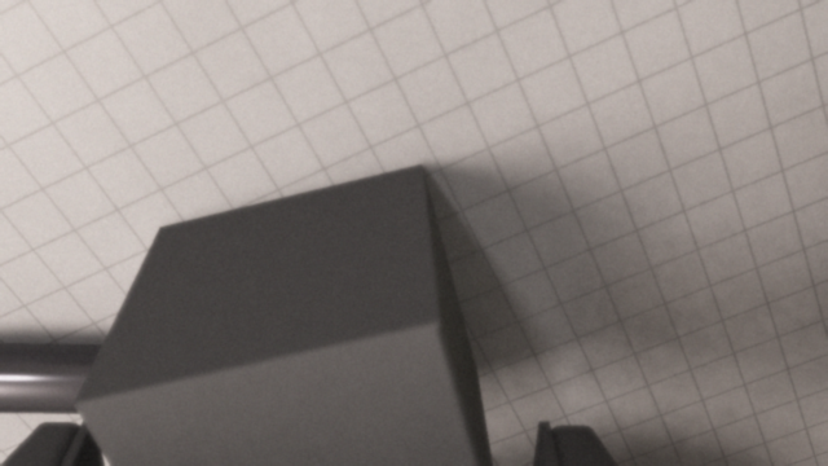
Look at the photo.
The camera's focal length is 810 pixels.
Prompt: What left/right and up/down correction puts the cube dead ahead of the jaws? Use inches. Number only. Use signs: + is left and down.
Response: (0.0, -1.1)

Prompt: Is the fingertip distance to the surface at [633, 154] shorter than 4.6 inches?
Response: Yes.

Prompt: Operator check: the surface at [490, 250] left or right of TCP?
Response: right

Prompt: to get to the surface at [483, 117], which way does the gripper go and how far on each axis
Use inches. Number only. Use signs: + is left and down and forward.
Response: (-1.0, -1.6, 1.2)

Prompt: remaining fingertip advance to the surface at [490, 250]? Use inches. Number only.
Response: 1.2

